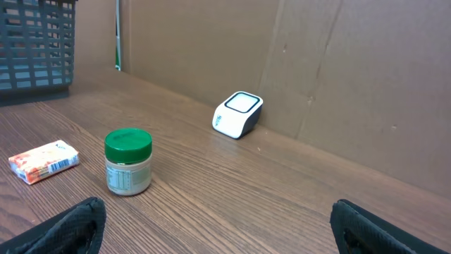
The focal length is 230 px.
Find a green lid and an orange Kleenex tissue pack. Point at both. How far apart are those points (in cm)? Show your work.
Green lid: pixel (127, 141), depth ≈ 33.0 cm
Orange Kleenex tissue pack: pixel (49, 159), depth ≈ 35.7 cm
Gap across the image ≈ 13.9 cm
Depth gap = 35.7 − 33.0 = 2.7 cm
Straight-line distance = √(gap across the image² + depth gap²) = √(13.9² + 2.7²) = 14.2 cm
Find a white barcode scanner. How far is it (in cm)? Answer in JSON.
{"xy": [237, 113], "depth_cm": 56.9}
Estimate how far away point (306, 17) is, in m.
0.548
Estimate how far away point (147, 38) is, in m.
0.908
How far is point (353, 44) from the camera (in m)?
0.508
